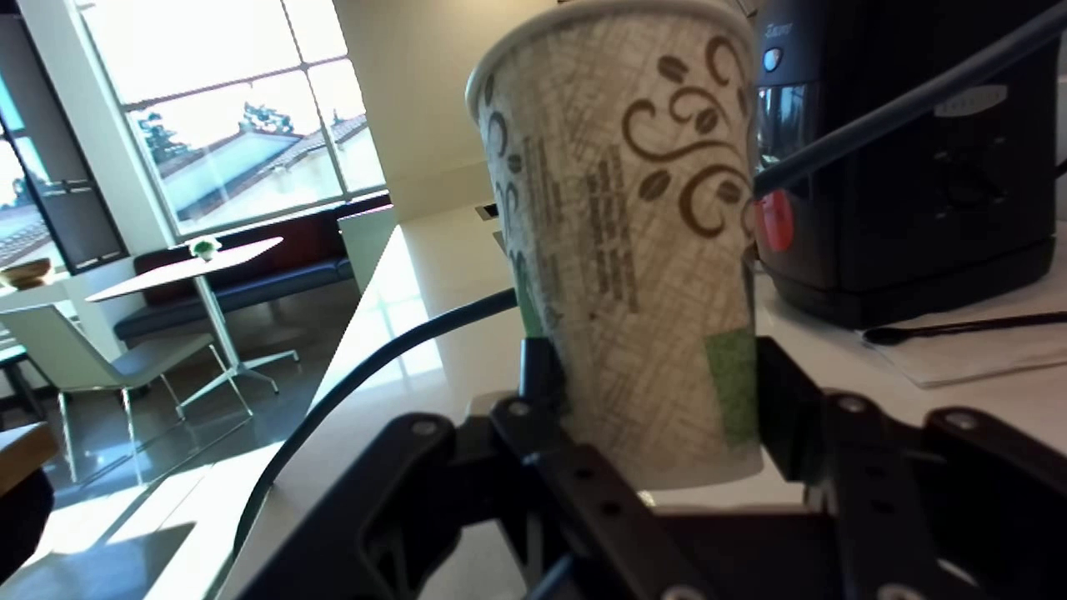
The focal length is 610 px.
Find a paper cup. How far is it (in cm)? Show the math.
Pixel: (613, 92)
Edge pixels: (506, 246), (748, 242)
Apparent span = sqrt((748 - 506)^2 + (246 - 242)^2) = 242 px
Physical span ≈ 5.9 cm
Depth = focal length * physical span / apparent span = 610 * 5.9 / 242 = 14.9 cm
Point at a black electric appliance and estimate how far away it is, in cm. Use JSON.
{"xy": [913, 230], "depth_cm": 34.0}
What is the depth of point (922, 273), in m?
0.348
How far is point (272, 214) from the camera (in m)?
4.141
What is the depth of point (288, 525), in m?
0.310
